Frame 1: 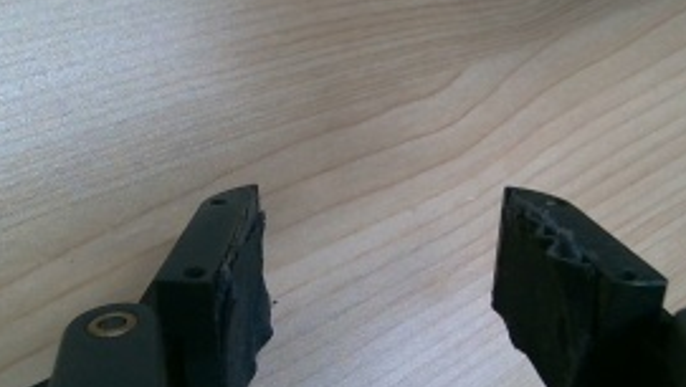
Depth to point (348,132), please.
About 5.6 inches
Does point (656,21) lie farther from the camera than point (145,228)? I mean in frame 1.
Yes
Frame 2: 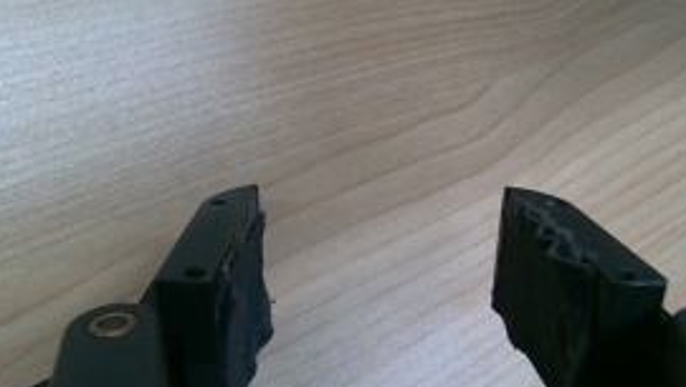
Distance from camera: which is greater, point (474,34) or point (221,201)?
Point (474,34)
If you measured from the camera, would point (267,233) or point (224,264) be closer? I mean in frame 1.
Point (224,264)
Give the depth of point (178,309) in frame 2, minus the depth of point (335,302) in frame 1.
-2.6 inches
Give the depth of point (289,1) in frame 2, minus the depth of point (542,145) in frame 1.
-1.5 inches
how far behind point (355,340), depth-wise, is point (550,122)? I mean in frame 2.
About 1.2 inches
